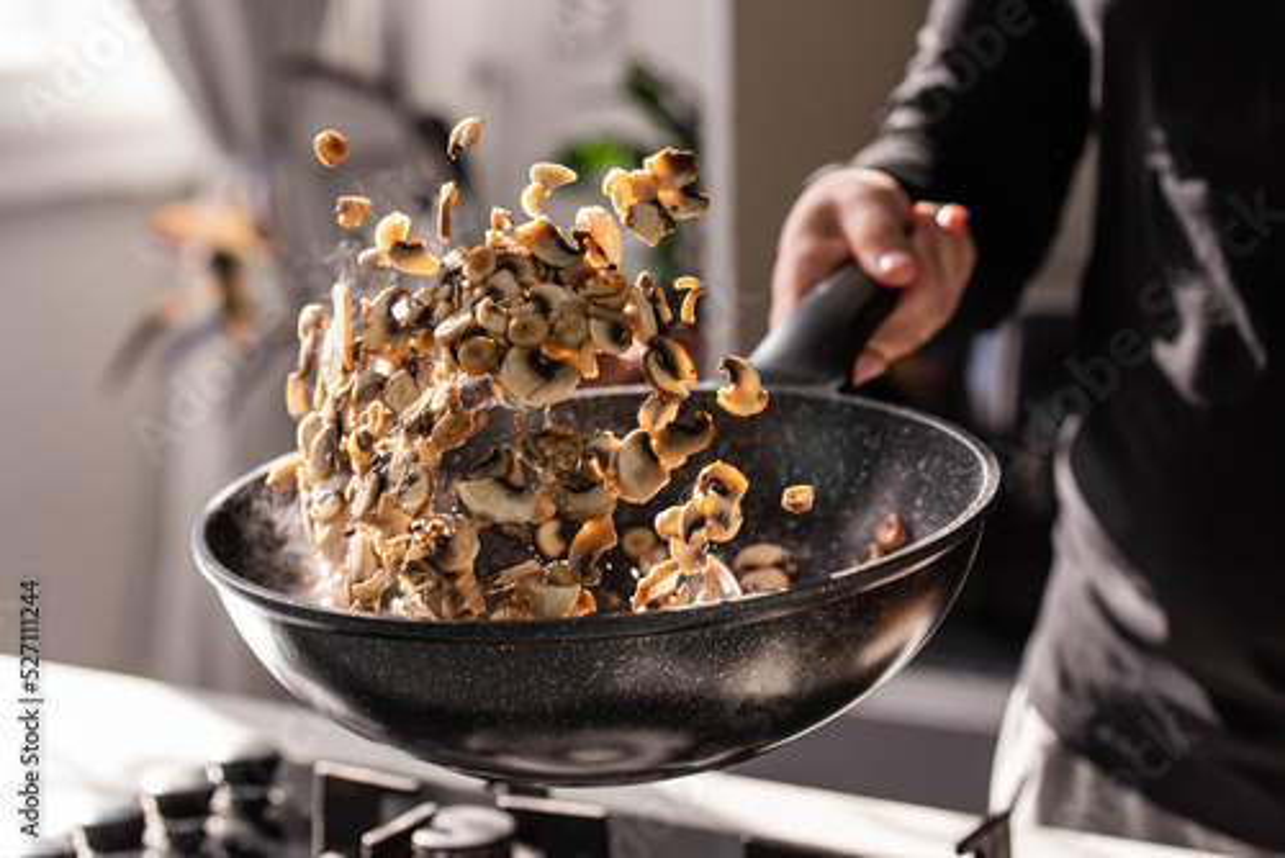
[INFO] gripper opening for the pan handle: 3.7 cm
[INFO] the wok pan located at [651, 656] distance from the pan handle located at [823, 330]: 26.9 cm
